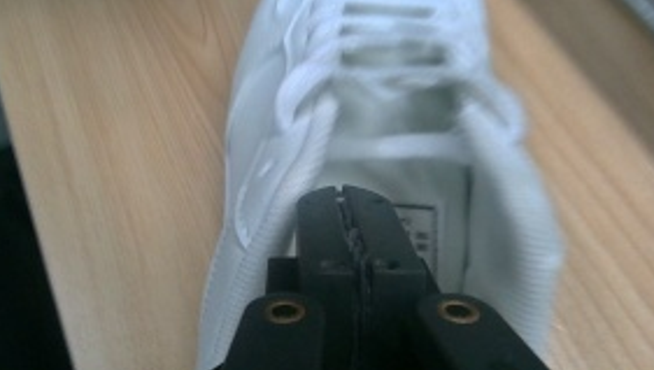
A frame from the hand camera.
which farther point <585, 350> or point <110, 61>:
Point <110, 61>
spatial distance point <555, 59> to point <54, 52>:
25 centimeters
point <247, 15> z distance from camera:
26 centimeters
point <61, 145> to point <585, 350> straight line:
24 centimeters
